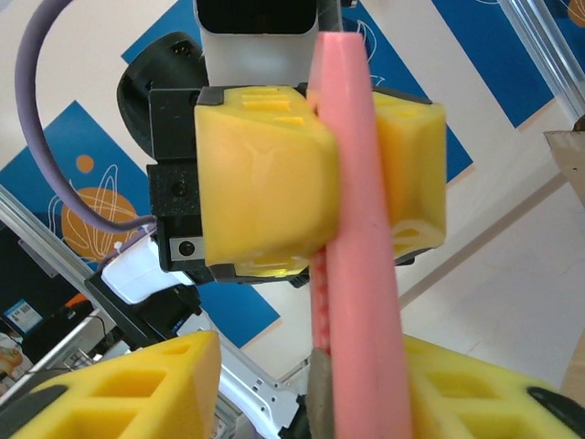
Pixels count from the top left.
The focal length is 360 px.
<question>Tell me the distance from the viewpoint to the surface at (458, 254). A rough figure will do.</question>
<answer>Approx. 79 centimeters.</answer>
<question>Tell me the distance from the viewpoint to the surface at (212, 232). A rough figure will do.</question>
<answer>Approx. 7 centimeters.</answer>
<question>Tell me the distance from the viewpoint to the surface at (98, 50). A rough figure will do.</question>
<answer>Approx. 65 centimeters.</answer>
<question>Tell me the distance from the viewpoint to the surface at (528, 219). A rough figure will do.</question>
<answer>Approx. 70 centimeters.</answer>
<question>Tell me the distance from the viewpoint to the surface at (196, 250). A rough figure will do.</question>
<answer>Approx. 14 centimeters.</answer>
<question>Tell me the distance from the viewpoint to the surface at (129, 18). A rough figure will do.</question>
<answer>Approx. 63 centimeters.</answer>
